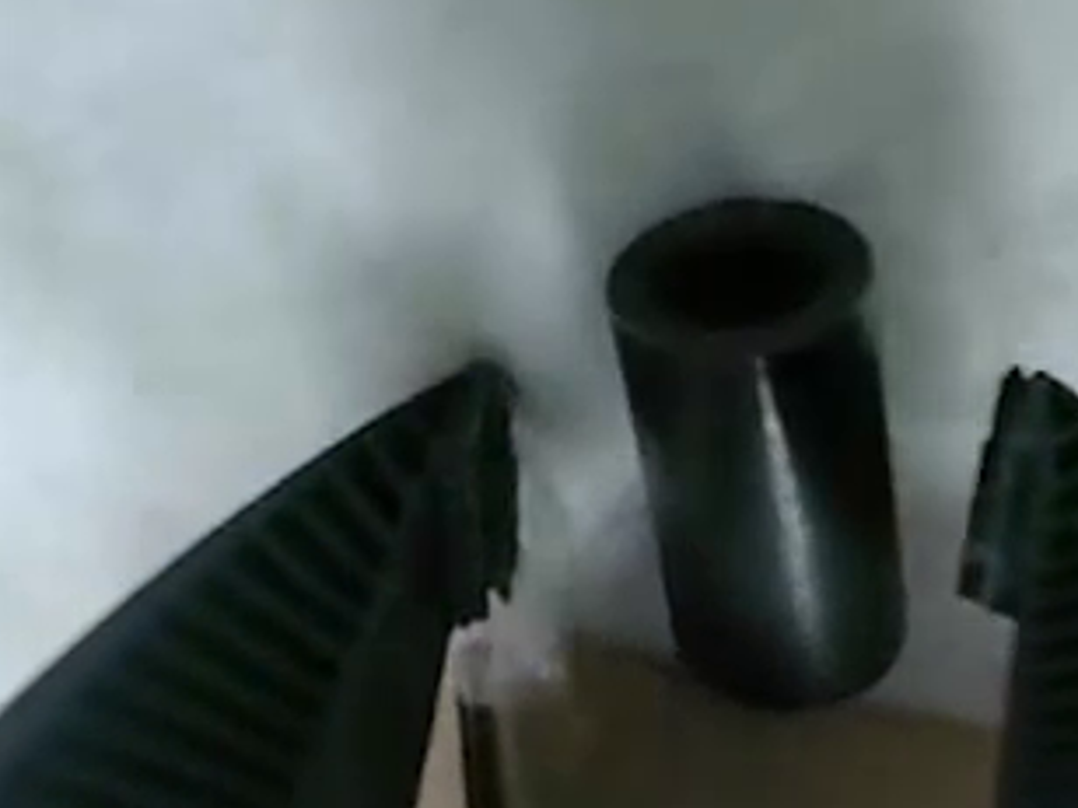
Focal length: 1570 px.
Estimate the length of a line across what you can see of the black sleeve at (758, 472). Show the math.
Real span ≈ 4.6 cm
Opposite edges: (730, 202), (783, 710)
Span in the image = √((783 − 730)² + (710 − 202)²) = 511 px
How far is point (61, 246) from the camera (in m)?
0.122
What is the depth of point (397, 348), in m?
0.132
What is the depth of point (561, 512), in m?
0.144
